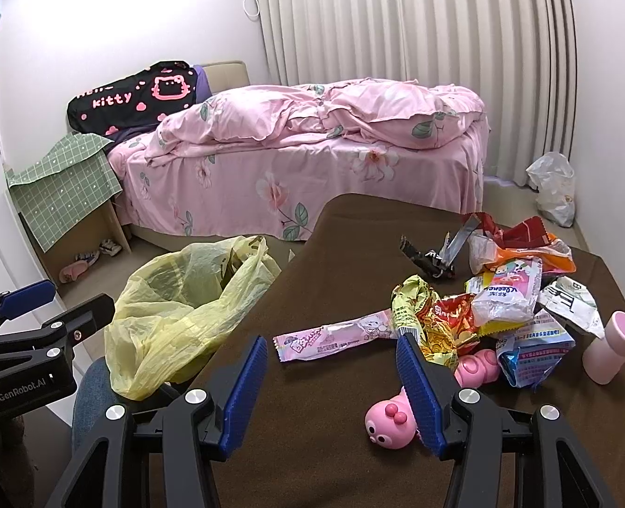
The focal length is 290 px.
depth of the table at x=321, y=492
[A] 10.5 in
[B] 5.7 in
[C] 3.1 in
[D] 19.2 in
[B] 5.7 in
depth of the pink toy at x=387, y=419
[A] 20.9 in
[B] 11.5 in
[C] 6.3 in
[C] 6.3 in
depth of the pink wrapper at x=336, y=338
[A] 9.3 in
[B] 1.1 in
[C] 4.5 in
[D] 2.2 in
[A] 9.3 in
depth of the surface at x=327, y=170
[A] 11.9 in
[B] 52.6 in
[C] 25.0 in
[C] 25.0 in
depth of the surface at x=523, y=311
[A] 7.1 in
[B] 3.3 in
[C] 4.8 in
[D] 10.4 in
[A] 7.1 in
